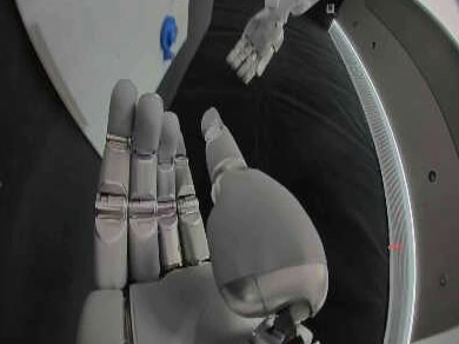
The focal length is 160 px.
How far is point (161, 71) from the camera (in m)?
0.309
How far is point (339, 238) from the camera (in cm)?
67.6
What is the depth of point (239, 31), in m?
1.296
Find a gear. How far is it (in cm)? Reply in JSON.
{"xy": [167, 38], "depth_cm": 25.6}
